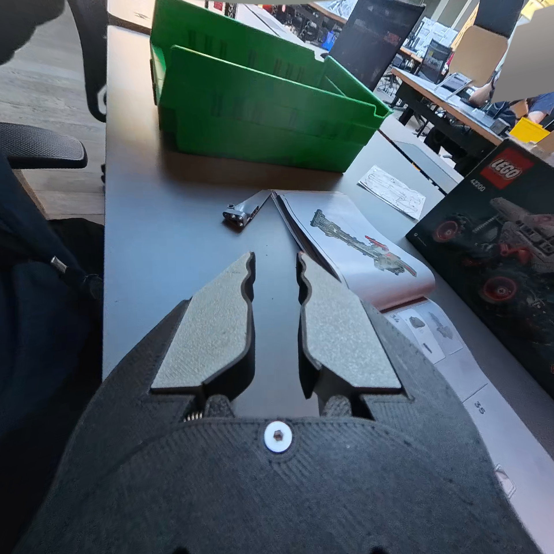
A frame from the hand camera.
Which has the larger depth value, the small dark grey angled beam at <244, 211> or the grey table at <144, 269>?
Looks like the small dark grey angled beam.

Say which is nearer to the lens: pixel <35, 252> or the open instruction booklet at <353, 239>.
Pixel <35, 252> is closer.

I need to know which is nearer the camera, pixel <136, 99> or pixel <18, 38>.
pixel <18, 38>

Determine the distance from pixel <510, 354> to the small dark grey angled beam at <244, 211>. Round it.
The distance is about 0.34 m.

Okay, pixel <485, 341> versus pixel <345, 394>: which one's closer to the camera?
Closer: pixel <345, 394>

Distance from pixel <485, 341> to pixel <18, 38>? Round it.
0.57 m

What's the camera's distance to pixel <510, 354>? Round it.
That's 0.26 m.

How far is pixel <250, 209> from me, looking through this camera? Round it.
Around 0.25 m.

